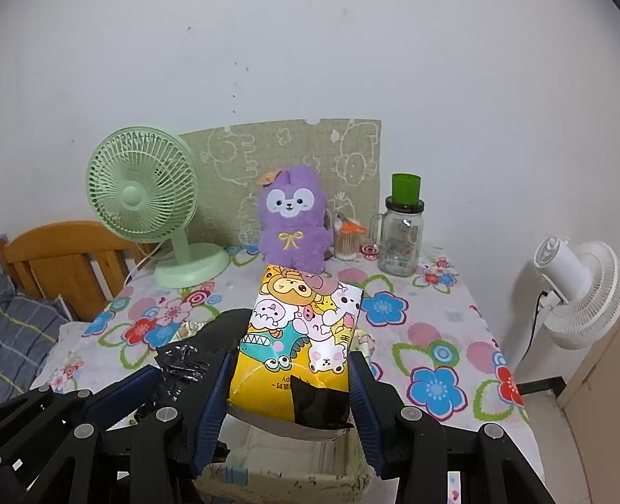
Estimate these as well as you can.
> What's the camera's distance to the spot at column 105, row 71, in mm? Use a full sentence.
Seen from the camera, the spot at column 105, row 71 lies at a depth of 478mm.
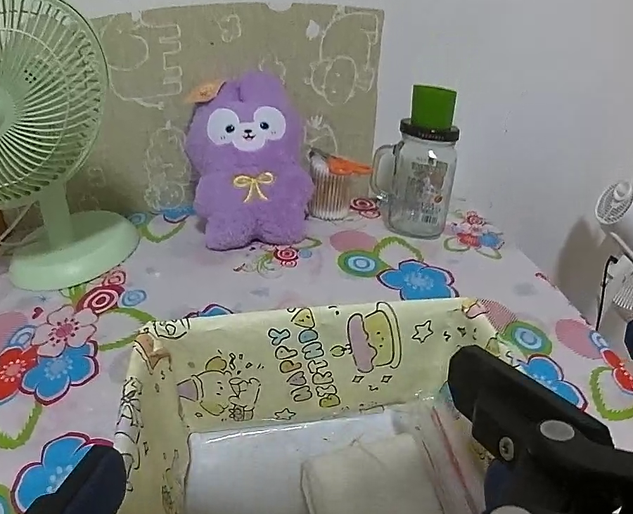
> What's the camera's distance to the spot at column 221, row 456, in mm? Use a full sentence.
Seen from the camera, the spot at column 221, row 456 lies at a depth of 244mm.
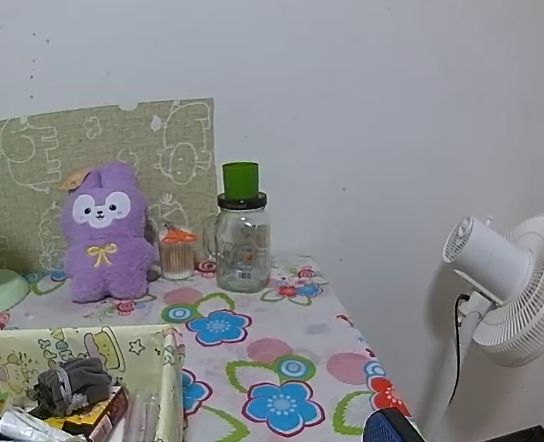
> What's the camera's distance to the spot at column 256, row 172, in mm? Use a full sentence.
Seen from the camera, the spot at column 256, row 172 lies at a depth of 630mm.
